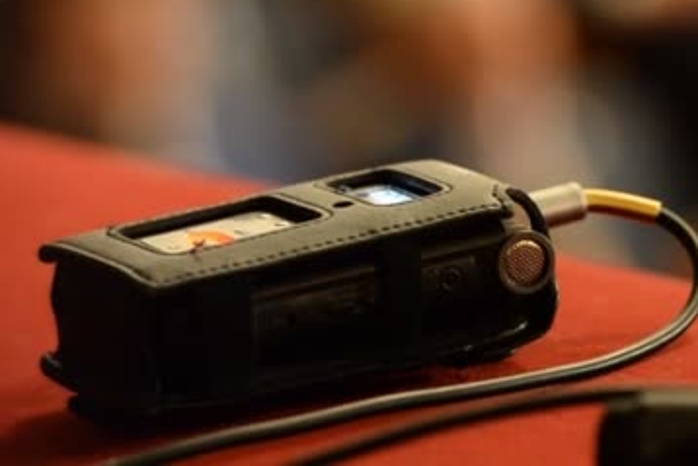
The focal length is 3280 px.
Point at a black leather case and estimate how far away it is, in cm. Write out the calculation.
Location: (297, 293)
Edge pixels: (59, 332), (550, 250)
Apparent size = sqrt((550 - 59)^2 + (332 - 250)^2) = 498 px
Real size ≈ 11.9 cm
Depth = focal length * real size / apparent size = 3280 * 11.9 / 498 = 78.4 cm
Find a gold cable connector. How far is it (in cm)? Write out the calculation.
Location: (589, 201)
Edge pixels: (531, 197), (661, 207)
Apparent size = sqrt((661 - 531)^2 + (207 - 197)^2) = 130 px
Real size ≈ 3.3 cm
Depth = focal length * real size / apparent size = 3280 * 3.3 / 130 = 83.3 cm
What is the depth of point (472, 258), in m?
0.794
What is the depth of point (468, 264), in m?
0.794
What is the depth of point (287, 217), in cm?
79.9
